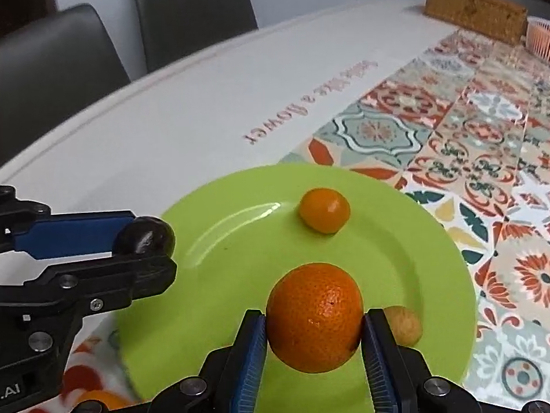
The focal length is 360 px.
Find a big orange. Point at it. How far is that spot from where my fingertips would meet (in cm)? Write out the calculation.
Where the fingertips would meet: pixel (317, 321), depth ≈ 12.9 cm
Big orange: pixel (313, 305), depth ≈ 11.5 cm
Forward = object depth - fingertip depth = 11.5 - 12.9 = -1.4 cm
Right of the fingertips ≈ -0.1 cm
Down from the fingertips ≈ -0.9 cm
Straight-line distance = √(forward² + right² + down²) = √((-1.4)² + (-0.1)² + (-0.9)²) = 1.7 cm
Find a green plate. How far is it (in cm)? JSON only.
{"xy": [239, 229], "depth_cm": 25.4}
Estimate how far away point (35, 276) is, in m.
0.221
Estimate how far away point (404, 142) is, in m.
0.352
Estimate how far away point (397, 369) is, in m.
0.084
